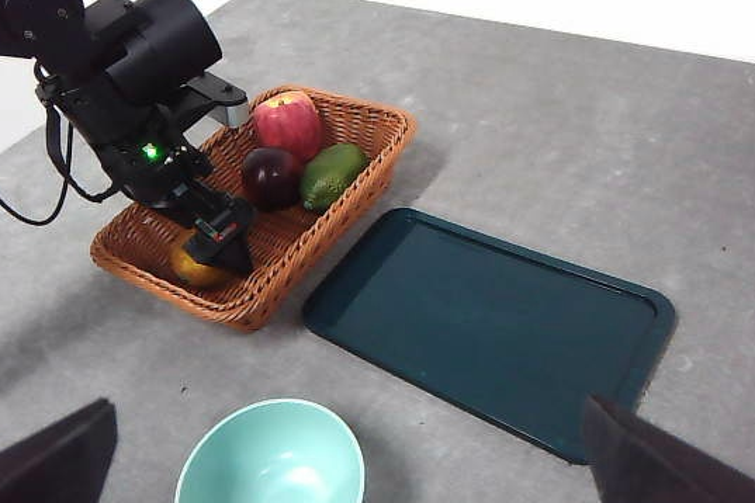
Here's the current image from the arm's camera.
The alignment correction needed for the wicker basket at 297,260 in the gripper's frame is 4.2 cm left and 11.3 cm down.
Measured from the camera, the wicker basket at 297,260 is 52.0 cm away.
